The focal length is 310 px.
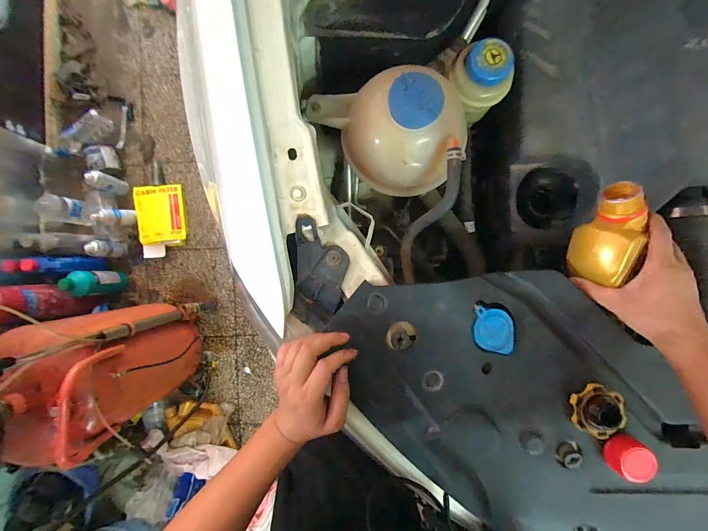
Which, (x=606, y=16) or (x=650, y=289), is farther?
(x=606, y=16)

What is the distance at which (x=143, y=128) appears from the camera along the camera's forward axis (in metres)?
1.367

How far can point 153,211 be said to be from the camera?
1.331 m

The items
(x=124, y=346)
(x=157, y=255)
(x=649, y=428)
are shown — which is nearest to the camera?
(x=649, y=428)

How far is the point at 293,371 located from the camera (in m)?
0.343

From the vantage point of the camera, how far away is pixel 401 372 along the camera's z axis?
0.390m

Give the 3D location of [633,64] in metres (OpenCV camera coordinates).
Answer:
(0.384, -0.276, 0.428)

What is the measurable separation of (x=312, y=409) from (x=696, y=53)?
65.9cm

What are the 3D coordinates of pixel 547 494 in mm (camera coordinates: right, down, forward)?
(248, 295, 402)

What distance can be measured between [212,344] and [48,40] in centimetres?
147.0

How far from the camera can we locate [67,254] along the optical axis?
49.02 inches

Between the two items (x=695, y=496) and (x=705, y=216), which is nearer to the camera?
(x=695, y=496)

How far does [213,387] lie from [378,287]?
124.5cm

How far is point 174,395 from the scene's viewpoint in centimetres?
130.3

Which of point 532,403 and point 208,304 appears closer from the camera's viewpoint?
point 532,403

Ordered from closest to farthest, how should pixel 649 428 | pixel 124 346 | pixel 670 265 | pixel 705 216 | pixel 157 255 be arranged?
1. pixel 670 265
2. pixel 649 428
3. pixel 705 216
4. pixel 124 346
5. pixel 157 255

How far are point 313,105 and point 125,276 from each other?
52.37 inches

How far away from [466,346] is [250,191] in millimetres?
343

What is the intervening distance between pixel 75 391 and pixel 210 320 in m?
0.578

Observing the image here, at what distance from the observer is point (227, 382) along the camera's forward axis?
4.478 feet

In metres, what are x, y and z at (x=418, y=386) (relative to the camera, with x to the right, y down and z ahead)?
(0.082, 0.152, 0.392)

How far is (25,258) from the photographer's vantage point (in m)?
1.202

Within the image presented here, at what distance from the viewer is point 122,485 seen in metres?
1.186
